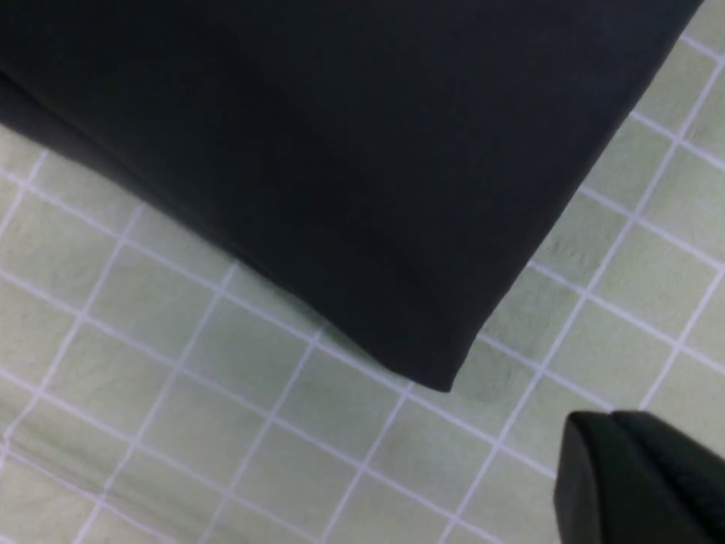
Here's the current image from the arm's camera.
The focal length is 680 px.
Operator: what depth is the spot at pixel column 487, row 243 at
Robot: 30.1 centimeters
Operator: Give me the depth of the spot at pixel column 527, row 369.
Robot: 30.8 centimeters
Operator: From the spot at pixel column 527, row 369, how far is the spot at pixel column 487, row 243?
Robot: 6.0 centimeters
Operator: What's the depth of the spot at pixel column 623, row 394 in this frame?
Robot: 30.8 centimeters
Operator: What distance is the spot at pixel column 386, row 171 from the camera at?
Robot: 29.7 centimeters
